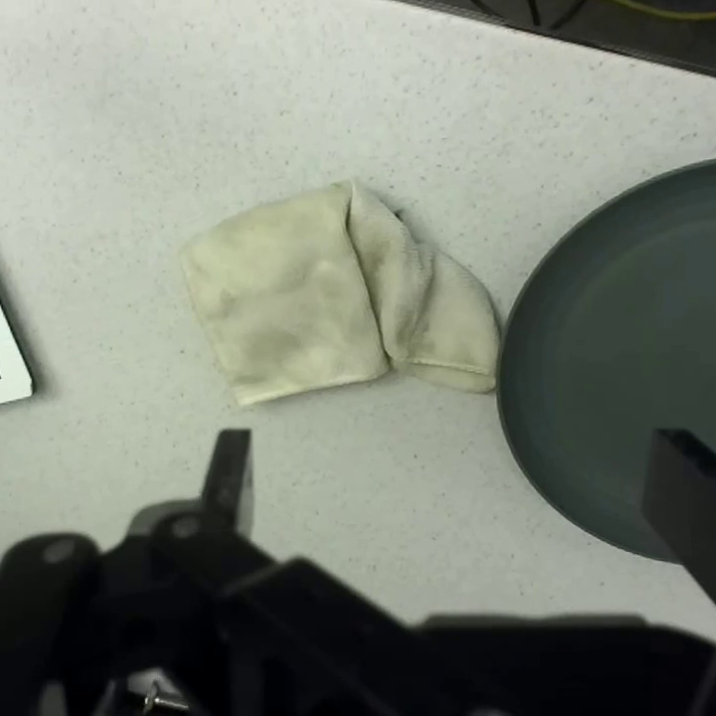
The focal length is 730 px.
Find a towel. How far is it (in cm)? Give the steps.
Position in the image: (329, 301)
Opposite edges: (191, 299), (478, 283)
Size in pixels = √((478 - 191)² + (299 - 283)²) = 287 px
Real size ≈ 18.1 cm
Depth = focal length × real size / size in pixels = 730 × 18.1 / 287 = 46.0 cm
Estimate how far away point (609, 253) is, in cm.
42.4
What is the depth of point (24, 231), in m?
0.520
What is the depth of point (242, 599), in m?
0.092
